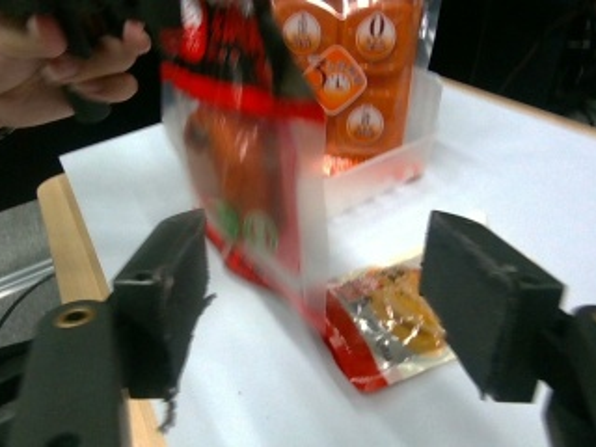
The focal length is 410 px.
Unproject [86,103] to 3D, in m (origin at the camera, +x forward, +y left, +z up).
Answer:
(0.247, 0.134, 0.076)

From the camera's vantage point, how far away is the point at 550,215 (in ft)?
1.18

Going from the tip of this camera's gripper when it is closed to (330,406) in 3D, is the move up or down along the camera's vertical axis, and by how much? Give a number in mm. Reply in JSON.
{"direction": "down", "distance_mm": 102}

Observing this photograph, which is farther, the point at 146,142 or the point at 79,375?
the point at 146,142

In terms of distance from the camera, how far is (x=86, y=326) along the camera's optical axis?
0.06m

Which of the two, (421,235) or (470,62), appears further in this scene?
(470,62)

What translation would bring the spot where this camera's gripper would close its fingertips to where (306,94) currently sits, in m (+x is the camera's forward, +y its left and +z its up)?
(0.005, 0.000, 0.046)

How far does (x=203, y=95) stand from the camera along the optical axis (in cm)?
14.8

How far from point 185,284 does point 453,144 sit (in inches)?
17.21

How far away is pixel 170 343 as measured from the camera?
71 millimetres

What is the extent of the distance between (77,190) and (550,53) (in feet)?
4.98

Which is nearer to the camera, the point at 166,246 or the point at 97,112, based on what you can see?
the point at 166,246

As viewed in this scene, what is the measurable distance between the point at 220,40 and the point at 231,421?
211mm

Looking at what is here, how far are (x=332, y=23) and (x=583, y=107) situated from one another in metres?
1.79

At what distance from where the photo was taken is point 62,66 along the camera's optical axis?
0.21m

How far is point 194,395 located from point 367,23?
337 millimetres

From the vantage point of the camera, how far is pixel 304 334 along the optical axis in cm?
28.4

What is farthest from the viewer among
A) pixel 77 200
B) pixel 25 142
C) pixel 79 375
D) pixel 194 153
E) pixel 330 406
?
pixel 25 142

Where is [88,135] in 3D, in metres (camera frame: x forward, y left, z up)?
(1.291, 0.692, 0.292)

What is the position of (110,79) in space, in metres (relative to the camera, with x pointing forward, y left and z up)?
(0.236, 0.113, 0.087)

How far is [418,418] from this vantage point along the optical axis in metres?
0.24

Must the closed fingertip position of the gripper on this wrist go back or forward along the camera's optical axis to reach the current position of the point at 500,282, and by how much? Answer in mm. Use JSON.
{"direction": "back", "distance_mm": 36}

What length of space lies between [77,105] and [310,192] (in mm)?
195

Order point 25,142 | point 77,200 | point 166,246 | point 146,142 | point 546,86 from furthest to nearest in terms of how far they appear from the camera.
point 546,86 → point 25,142 → point 146,142 → point 77,200 → point 166,246

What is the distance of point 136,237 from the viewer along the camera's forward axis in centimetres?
37.5

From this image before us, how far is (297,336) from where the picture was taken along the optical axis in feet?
0.93

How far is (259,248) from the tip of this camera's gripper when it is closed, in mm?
43
